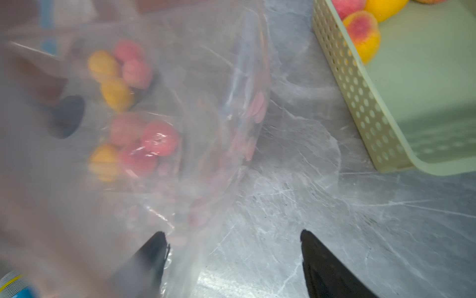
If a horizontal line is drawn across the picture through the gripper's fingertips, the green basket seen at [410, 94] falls above it.
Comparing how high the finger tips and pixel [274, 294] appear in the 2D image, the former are higher.
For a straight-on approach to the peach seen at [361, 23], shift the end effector 17 cm right and 12 cm up.
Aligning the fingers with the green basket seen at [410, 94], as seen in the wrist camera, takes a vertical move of 4 cm up.
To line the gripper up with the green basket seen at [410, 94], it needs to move 25 cm right.
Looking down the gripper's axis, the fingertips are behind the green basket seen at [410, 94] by 18 cm.
